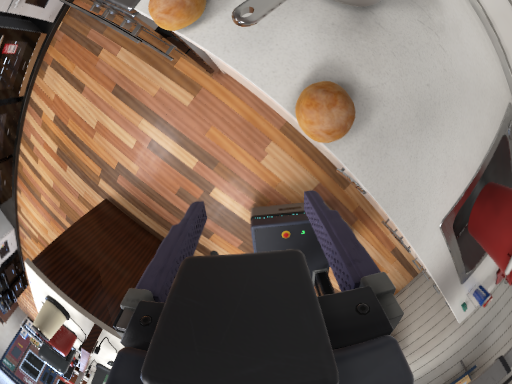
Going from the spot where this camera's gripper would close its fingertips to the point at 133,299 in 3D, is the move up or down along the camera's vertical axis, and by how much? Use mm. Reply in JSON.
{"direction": "down", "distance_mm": 33}

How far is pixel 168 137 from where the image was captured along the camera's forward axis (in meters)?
1.18

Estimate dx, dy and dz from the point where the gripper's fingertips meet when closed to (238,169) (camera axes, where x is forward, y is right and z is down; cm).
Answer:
(109.3, -10.5, -14.8)

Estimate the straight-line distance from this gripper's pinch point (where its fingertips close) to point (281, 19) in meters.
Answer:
0.28

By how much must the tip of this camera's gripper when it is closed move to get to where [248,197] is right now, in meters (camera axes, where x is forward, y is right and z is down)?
(1.164, -0.047, 0.024)

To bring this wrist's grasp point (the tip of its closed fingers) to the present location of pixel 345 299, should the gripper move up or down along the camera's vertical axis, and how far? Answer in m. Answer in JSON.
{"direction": "down", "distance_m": 0.022}

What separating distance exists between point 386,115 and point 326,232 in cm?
29.5

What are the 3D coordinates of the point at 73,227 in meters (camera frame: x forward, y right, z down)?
(0.935, -1.139, 0.222)

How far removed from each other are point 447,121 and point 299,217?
921 millimetres

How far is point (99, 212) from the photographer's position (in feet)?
3.89

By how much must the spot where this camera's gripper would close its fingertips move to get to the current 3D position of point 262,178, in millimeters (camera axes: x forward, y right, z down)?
(1117, 41, -94)

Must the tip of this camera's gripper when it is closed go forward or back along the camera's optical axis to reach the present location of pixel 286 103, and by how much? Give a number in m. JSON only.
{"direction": "forward", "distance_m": 0.116}

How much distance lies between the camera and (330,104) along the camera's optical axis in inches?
9.28

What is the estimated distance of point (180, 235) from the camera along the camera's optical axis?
11.8 centimetres

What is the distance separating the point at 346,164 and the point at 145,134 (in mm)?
1240

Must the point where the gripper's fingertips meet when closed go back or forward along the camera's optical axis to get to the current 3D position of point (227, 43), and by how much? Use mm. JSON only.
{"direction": "forward", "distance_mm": 80}

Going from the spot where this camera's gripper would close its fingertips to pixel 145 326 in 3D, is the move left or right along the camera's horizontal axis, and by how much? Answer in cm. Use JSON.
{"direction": "left", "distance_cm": 3.3}

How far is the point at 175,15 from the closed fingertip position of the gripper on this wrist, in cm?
27.3

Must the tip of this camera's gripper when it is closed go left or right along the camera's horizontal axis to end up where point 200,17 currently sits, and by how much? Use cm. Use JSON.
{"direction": "left", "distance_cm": 8.3}

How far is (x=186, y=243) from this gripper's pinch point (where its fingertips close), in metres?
0.07
